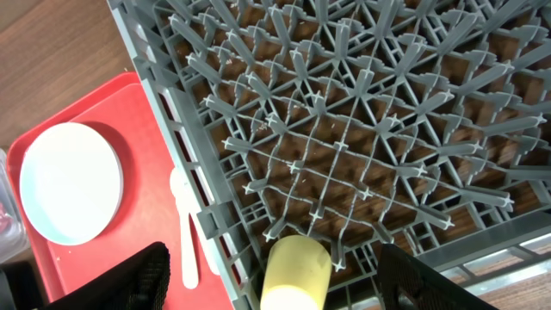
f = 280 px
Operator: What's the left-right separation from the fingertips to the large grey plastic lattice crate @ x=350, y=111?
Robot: 0.097 m to the right
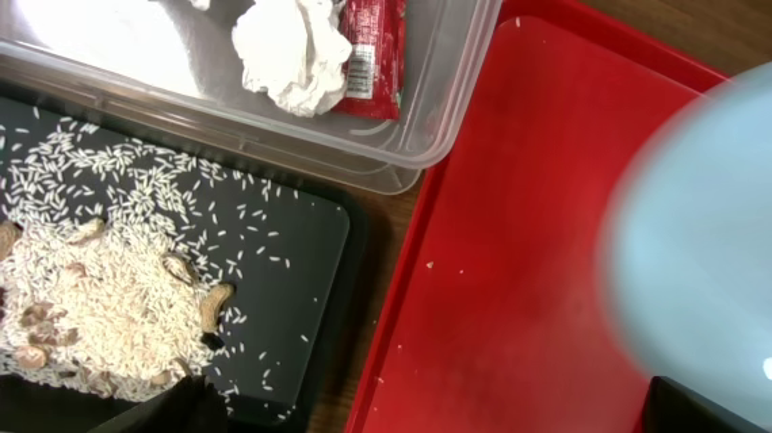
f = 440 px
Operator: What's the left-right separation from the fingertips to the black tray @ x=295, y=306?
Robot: 0.095 m to the left
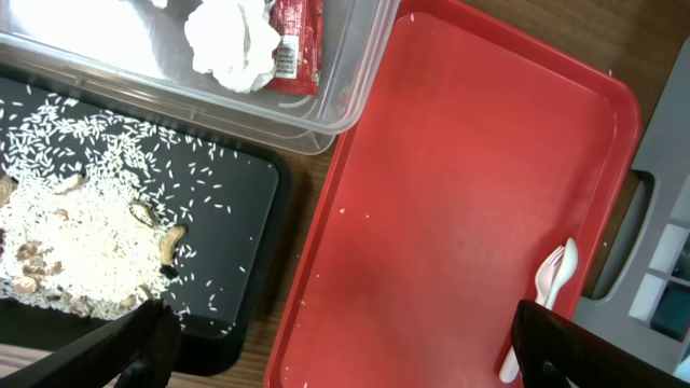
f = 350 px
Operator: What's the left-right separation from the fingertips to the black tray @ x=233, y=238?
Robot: 0.097 m to the left
